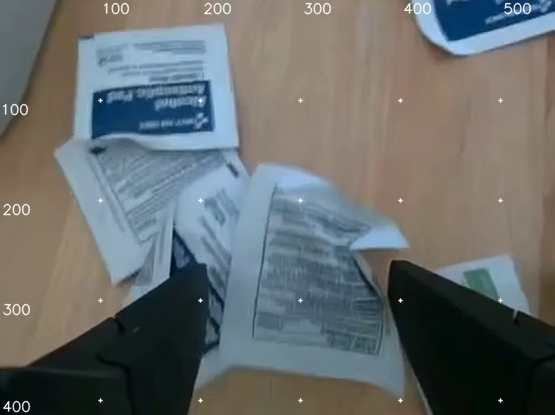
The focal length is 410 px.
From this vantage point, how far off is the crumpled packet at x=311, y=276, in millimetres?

Approx. 113 millimetres.

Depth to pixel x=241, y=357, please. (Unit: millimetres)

Approx. 111 millimetres.

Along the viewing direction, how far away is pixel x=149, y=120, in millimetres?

Approx. 126 millimetres.

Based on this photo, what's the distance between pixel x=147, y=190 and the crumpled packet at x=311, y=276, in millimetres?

Approx. 55 millimetres.

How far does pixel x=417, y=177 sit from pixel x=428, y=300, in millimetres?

Approx. 47 millimetres.

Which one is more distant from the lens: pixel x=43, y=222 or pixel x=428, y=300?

Pixel x=43, y=222.

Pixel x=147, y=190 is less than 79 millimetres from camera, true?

No.

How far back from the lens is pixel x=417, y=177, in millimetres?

Approx. 124 millimetres.

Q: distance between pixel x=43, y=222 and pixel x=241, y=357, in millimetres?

Approx. 74 millimetres.

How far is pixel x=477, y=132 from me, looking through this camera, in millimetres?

Approx. 127 millimetres.

